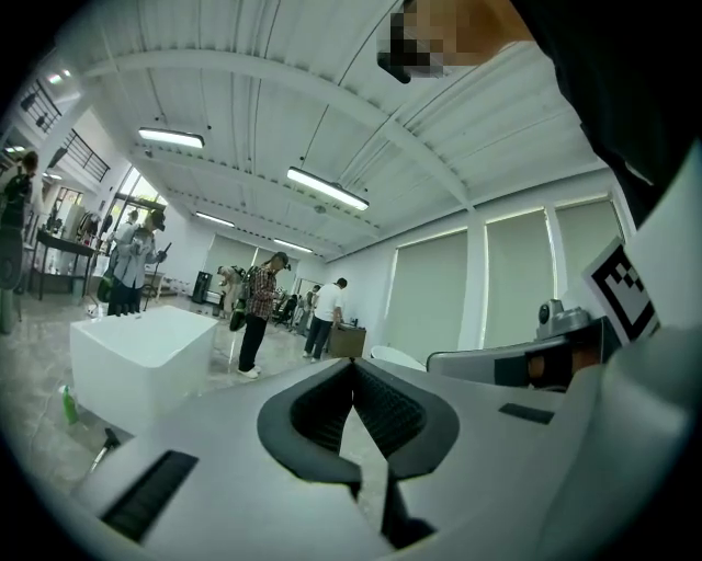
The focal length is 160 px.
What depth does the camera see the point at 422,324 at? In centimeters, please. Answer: 248.5 cm from the camera.
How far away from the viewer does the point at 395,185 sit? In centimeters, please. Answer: The point at 395,185 sits about 220.4 cm away.
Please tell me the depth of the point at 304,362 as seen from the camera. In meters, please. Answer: Depth: 2.776 m.
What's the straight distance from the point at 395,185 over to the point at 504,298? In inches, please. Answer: That's roughly 82.2 in.
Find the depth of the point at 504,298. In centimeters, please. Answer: About 158.2 cm.
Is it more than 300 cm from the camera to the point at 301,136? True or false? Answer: false
